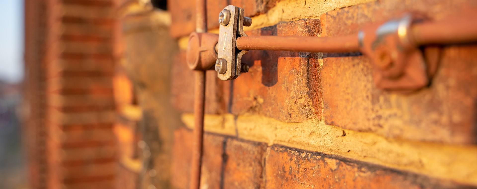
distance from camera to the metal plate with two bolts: 343 mm.
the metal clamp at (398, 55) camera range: 251 mm.
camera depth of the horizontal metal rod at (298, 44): 292 mm.
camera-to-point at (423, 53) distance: 258 mm.
